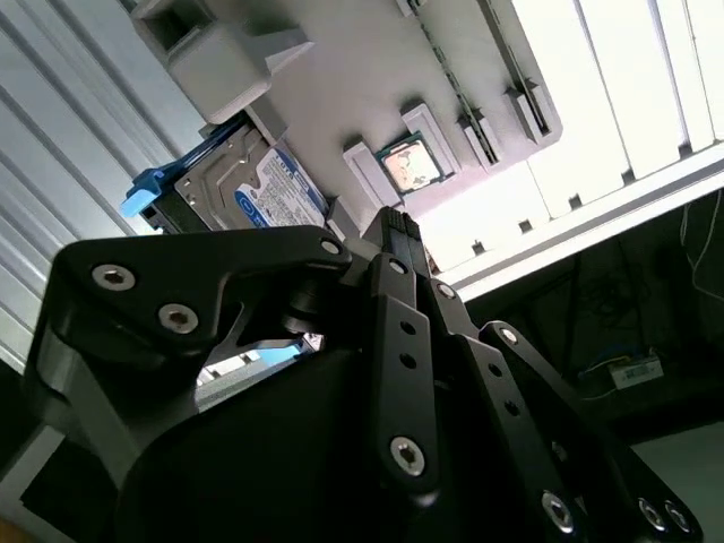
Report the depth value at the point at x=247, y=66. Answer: 16.5 cm
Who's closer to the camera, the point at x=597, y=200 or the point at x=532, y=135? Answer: the point at x=532, y=135
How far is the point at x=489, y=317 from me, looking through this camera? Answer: 134.2 cm
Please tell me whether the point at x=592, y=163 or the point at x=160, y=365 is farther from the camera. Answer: the point at x=592, y=163
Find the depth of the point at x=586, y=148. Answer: 31.9 cm
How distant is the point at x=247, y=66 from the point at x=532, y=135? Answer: 19.9 cm
